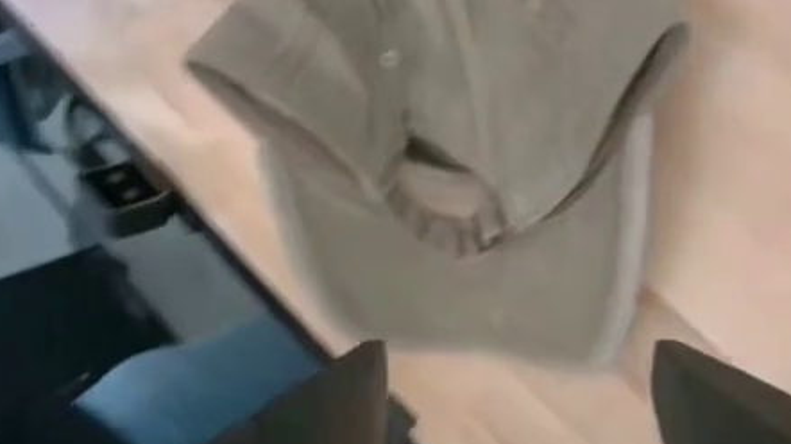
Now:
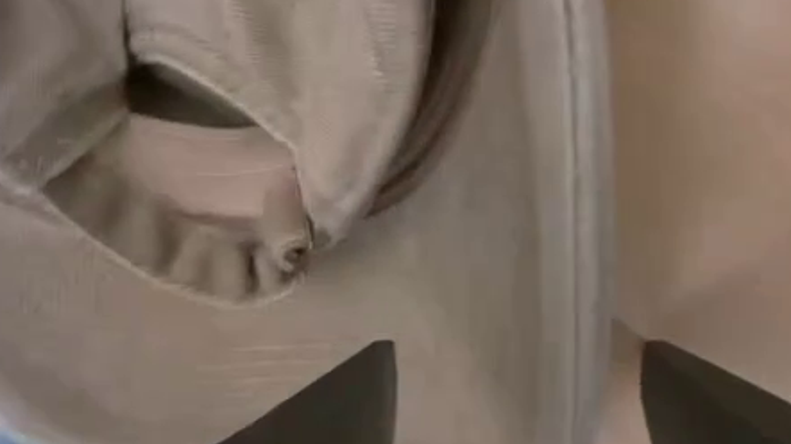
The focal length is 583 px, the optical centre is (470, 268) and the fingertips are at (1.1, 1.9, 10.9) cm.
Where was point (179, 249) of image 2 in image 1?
[430, 229]
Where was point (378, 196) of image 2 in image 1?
[545, 217]
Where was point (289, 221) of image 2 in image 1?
[494, 222]
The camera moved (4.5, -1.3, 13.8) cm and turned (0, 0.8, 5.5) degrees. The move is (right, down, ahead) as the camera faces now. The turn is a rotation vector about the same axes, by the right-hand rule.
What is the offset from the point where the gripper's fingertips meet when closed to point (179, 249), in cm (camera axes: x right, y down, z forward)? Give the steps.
Same point in image 1: (430, 229)
Lens distortion: small
Corrected for the turn = (430, 229) rotated by (0, -0.8, -5.5) degrees = (418, 233)
Shift in x = 418 − 179 = 239 px
Pixels from centre = 418 − 470 = -52 px
Depth = (focal length × move right − pixels from centre × move ahead) ÷ shift = (583 × 4.5 − (-52) × 13.8) ÷ 239 = (2623.5 − (-717.6)) ÷ 239 = 3341.1 ÷ 239 = 14.0 cm
Right of the camera = (x − centre x) × depth ÷ focal length = (179 − 470) × 14.0 ÷ 583 = -7.0 cm
Down from the camera = (y − centre y) × depth ÷ focal length = (249 − 268) × 14.0 ÷ 583 = -0.5 cm
From the fingertips = (right, down, depth) − fingertips = (-7.0, -0.5, 14.0) − (1.1, 1.9, 10.9) = (-8.1, -2.4, 3.1) cm
Between the fingers? no
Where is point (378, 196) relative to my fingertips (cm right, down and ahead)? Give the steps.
Same point in image 1: (545, 217)
Lens distortion: small
Corrected for the turn = (545, 217) rotated by (0, -0.8, -5.5) degrees = (532, 211)
Shift in x = 532 − 378 = 154 px
Pixels from centre = 532 − 470 = 62 px
Depth = (focal length × move right − pixels from centre × move ahead) ÷ shift = (583 × 4.5 − 62 × 13.8) ÷ 154 = (2623.5 − 855.6) ÷ 154 = 1767.9 ÷ 154 = 11.5 cm
Right of the camera = (x − centre x) × depth ÷ focal length = (378 − 470) × 11.5 ÷ 583 = -1.8 cm
Down from the camera = (y − centre y) × depth ÷ focal length = (196 − 268) × 11.5 ÷ 583 = -1.4 cm
From the fingertips = (right, down, depth) − fingertips = (-1.8, -1.4, 11.5) − (1.1, 1.9, 10.9) = (-2.9, -3.3, 0.6) cm
Between the fingers? no
